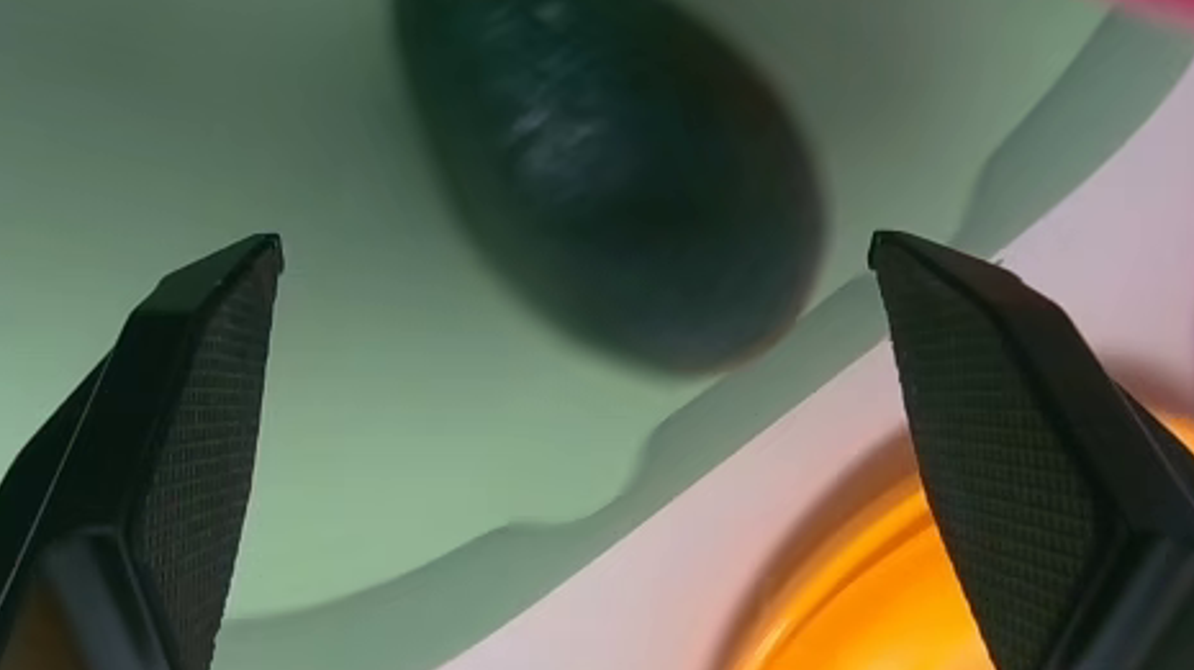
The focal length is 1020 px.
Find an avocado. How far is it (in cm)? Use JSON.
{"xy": [609, 160], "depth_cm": 17.4}
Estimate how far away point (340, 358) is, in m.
0.193
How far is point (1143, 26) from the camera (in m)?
0.227
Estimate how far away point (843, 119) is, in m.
0.210
